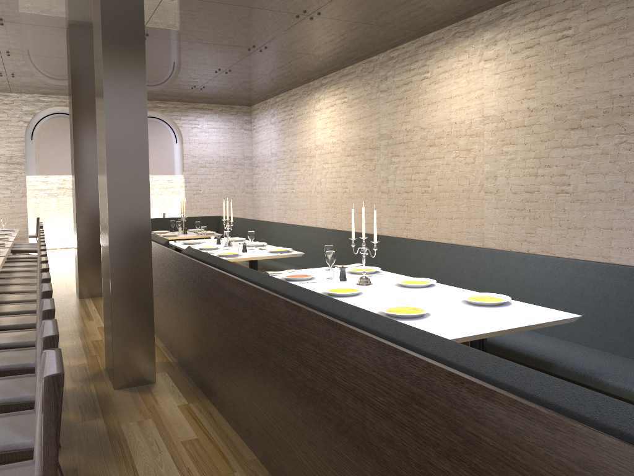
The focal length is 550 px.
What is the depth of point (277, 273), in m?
4.878
